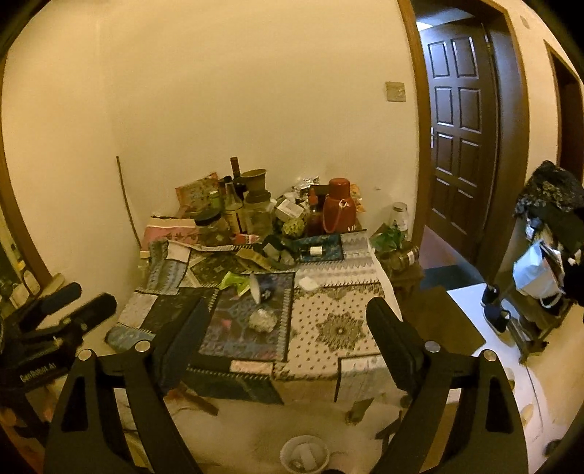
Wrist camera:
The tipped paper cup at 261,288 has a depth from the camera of 493 millimetres.
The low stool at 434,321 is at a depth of 641 millimetres.
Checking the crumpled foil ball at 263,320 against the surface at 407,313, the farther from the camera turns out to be the surface at 407,313.
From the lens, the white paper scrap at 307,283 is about 558 millimetres away.
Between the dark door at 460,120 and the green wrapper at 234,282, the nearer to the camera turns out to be the green wrapper.
